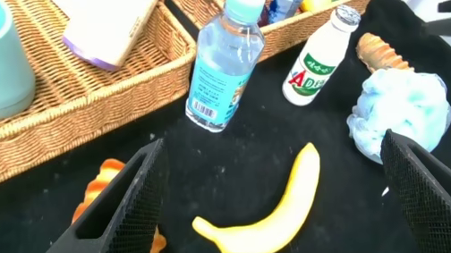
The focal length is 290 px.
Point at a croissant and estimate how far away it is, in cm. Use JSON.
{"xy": [378, 56], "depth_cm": 50.4}
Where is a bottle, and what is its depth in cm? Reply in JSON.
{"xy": [232, 38], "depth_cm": 26.1}
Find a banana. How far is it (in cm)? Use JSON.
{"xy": [250, 241], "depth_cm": 28.6}
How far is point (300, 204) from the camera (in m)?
0.318
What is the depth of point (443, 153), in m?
0.478
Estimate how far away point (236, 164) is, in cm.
35.5
